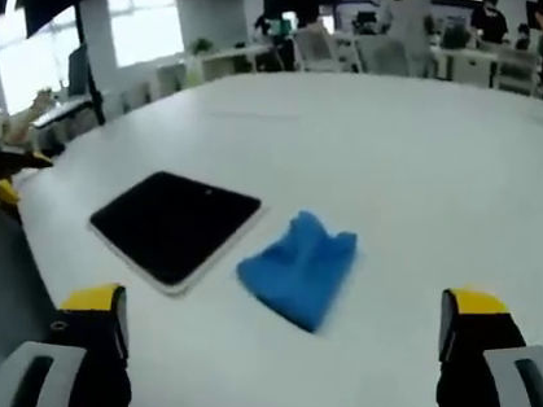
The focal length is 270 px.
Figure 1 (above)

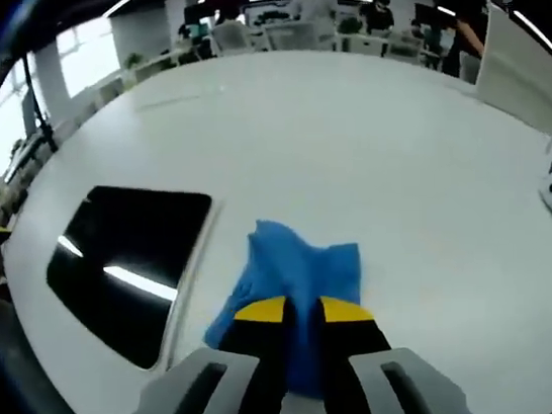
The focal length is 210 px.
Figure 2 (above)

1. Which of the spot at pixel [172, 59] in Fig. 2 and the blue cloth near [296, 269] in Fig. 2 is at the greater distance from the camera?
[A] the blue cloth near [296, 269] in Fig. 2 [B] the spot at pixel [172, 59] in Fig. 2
[B] the spot at pixel [172, 59] in Fig. 2
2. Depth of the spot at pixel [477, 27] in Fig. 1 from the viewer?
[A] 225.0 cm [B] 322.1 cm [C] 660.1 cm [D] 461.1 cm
[A] 225.0 cm
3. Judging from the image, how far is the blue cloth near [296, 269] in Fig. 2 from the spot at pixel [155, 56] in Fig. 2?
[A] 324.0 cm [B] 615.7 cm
[B] 615.7 cm
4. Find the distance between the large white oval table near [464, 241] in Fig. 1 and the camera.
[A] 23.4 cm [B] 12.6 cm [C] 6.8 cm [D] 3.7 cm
[A] 23.4 cm
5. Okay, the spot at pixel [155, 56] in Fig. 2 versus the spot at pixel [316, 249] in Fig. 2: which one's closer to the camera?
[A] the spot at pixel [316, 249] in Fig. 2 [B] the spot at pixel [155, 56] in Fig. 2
[A] the spot at pixel [316, 249] in Fig. 2
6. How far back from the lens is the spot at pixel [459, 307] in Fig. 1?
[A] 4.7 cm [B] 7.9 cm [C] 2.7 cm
[B] 7.9 cm
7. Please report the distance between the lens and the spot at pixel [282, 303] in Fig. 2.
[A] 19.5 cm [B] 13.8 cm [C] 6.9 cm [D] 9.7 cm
[D] 9.7 cm
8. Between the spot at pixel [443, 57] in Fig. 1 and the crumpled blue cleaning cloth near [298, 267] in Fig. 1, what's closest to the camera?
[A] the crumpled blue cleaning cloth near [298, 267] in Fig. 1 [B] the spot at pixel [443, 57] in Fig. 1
[A] the crumpled blue cleaning cloth near [298, 267] in Fig. 1
